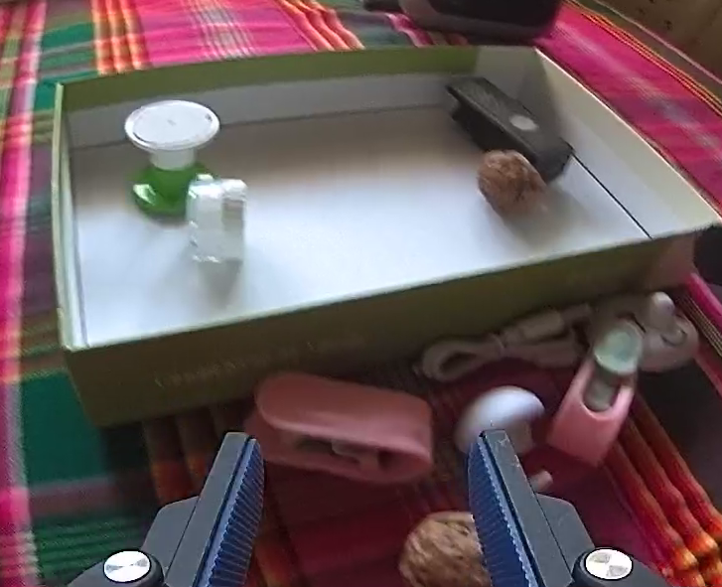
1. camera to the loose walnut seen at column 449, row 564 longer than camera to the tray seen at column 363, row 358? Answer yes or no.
no
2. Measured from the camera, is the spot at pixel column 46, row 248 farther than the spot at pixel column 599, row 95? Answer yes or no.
no
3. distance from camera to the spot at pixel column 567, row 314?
19 cm
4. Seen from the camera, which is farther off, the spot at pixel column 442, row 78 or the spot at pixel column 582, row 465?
the spot at pixel column 442, row 78
